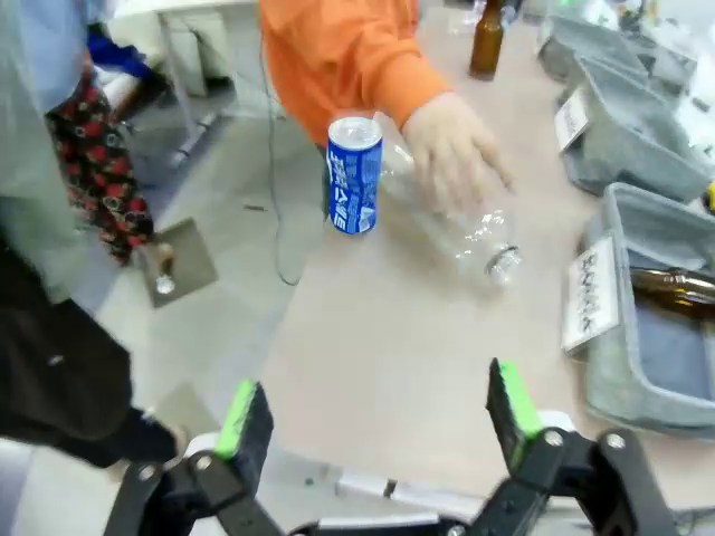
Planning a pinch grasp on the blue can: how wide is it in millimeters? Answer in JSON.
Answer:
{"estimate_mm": 56}
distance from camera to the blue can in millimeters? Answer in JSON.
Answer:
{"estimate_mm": 385}
